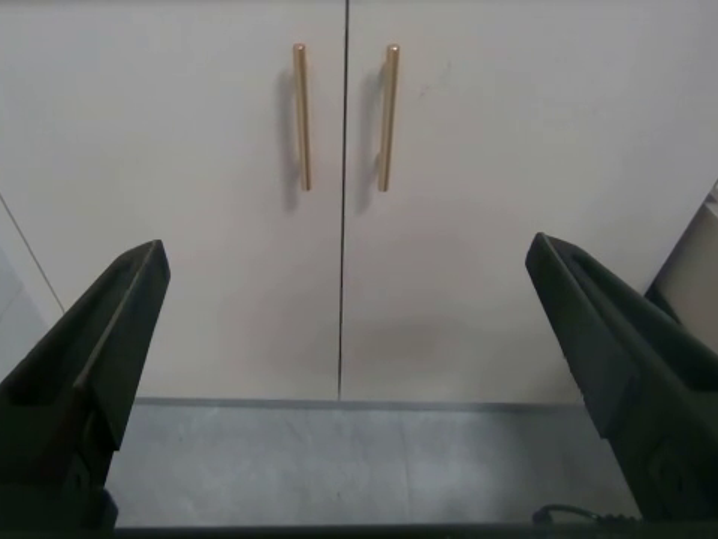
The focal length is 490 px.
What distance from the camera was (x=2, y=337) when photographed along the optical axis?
559 mm

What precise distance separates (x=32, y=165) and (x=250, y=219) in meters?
0.229

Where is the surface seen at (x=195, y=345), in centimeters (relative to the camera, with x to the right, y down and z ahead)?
(-23.7, 10.9, 68.3)

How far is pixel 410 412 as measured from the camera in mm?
919

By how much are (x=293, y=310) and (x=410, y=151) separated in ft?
0.879

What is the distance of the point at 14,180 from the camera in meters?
0.479

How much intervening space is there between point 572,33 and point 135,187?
1.412 feet

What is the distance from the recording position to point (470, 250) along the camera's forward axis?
58.6 cm

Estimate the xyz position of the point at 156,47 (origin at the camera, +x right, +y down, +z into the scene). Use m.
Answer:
(-0.173, -0.189, 0.399)

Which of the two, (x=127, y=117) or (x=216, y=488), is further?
(x=216, y=488)

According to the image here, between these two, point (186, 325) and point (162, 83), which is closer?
point (162, 83)

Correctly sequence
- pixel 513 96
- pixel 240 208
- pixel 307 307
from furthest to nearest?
pixel 307 307 → pixel 240 208 → pixel 513 96

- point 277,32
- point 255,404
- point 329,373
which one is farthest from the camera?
point 255,404

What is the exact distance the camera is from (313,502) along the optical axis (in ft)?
2.592

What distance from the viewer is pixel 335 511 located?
2.574ft

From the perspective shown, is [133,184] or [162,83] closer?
[162,83]

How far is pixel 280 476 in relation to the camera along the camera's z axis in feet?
2.667

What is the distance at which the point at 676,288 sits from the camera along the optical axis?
637mm

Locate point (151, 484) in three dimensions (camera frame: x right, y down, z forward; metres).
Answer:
(-0.348, 0.361, 0.782)

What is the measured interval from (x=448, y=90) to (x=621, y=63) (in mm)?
147

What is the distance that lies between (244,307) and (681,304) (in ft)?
1.779

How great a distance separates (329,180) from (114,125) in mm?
215

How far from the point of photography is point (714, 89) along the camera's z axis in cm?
46.4
